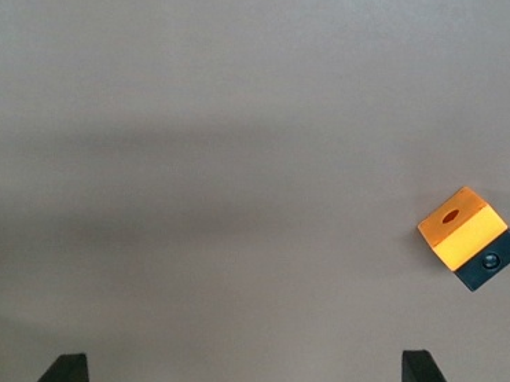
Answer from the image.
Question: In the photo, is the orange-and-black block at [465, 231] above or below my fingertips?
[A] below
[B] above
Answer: [B] above

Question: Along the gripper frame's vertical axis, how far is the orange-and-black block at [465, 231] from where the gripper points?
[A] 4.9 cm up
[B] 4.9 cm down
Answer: [B] 4.9 cm down

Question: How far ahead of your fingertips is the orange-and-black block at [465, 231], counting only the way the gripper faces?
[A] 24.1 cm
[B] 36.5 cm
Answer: [B] 36.5 cm

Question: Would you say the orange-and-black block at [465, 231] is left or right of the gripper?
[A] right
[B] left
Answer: [A] right

